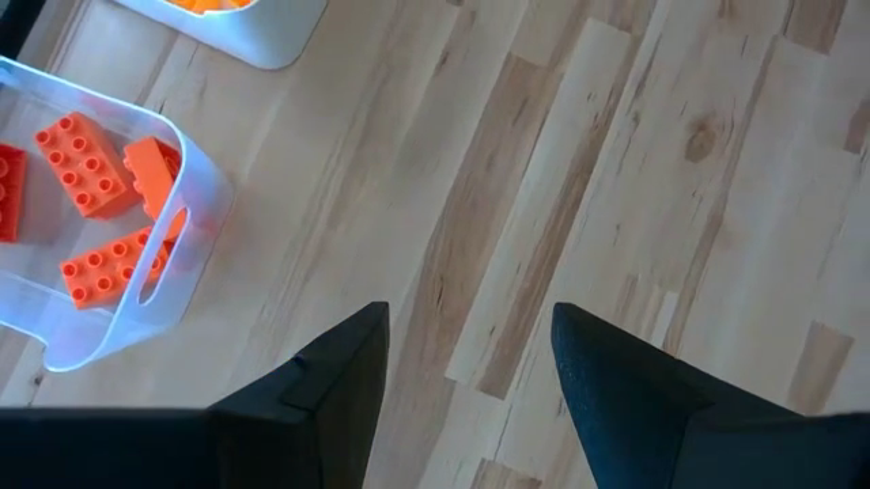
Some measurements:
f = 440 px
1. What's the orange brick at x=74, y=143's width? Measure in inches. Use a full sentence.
For the orange brick at x=74, y=143, the width is 1.5 in.
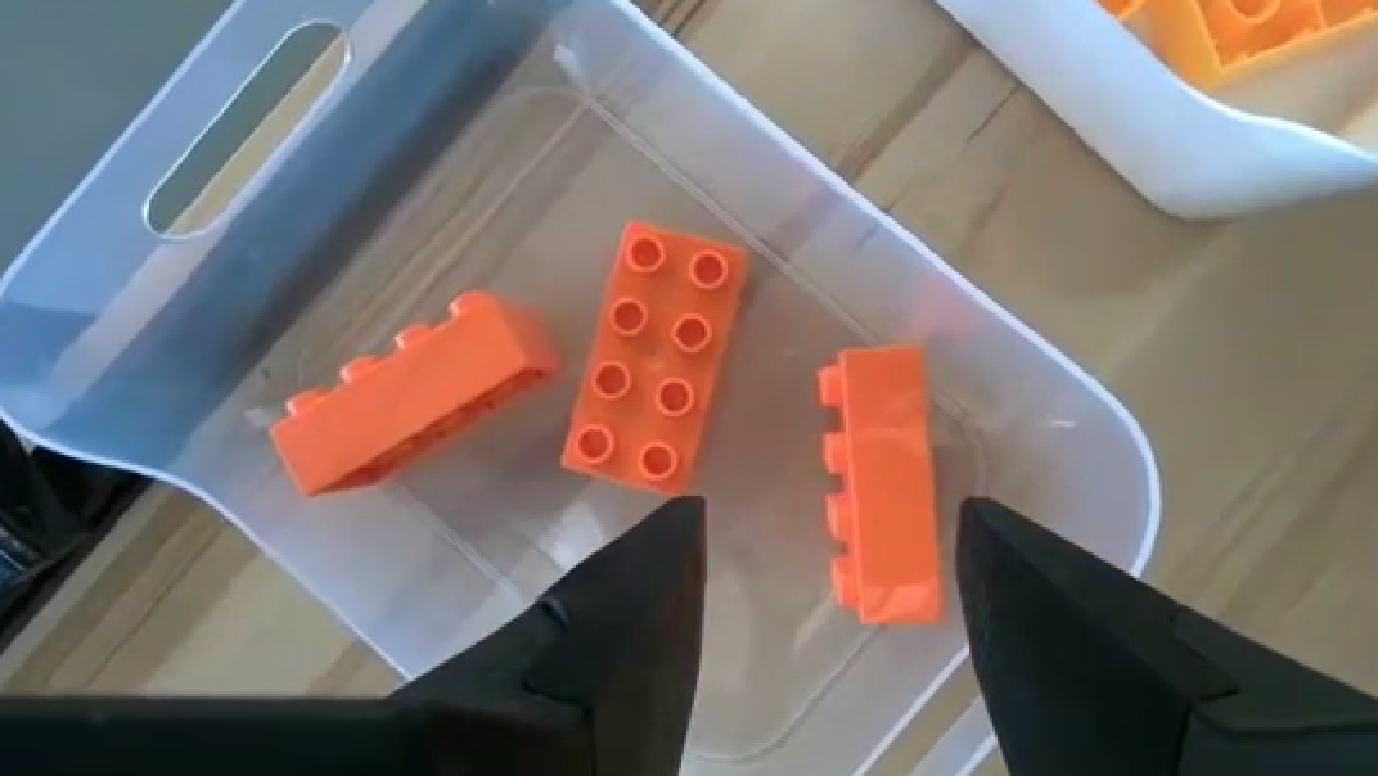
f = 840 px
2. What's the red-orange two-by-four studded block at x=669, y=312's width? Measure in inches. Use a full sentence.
For the red-orange two-by-four studded block at x=669, y=312, the width is 1.2 in.
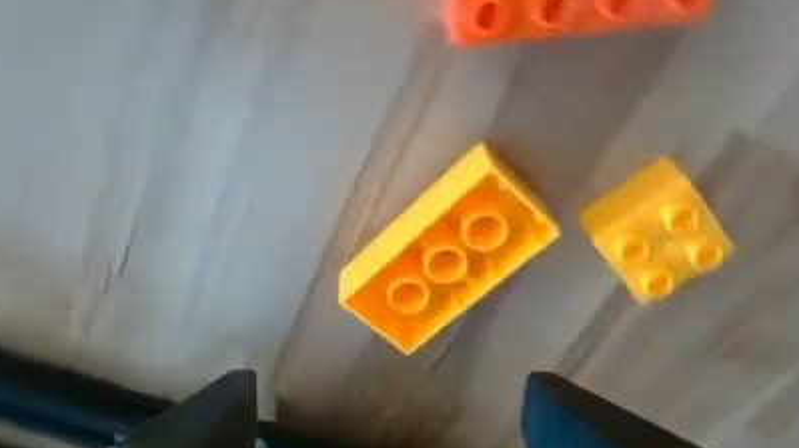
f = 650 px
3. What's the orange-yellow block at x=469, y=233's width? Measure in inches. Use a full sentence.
For the orange-yellow block at x=469, y=233, the width is 1.4 in.
